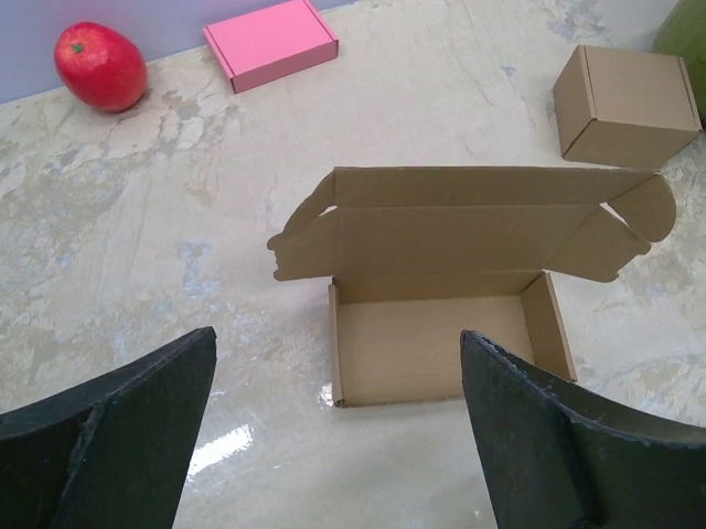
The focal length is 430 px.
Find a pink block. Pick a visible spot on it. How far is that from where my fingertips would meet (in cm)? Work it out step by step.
Where the fingertips would meet: at (336, 339), depth ≈ 14.8 cm
Pink block: at (260, 46), depth ≈ 46.7 cm
Ahead = object depth − fingertip depth = 46.7 − 14.8 = 31.9 cm
Right of the fingertips ≈ -10.1 cm
Down from the fingertips ≈ -26.7 cm
Total distance = √(ahead² + right² + down²) = √(31.9² + (-10.1)² + (-26.7)²) = 42.8 cm
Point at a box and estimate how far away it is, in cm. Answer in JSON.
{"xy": [626, 105], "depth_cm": 42.0}
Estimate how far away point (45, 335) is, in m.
0.358
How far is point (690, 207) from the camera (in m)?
0.453
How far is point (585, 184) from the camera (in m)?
0.246
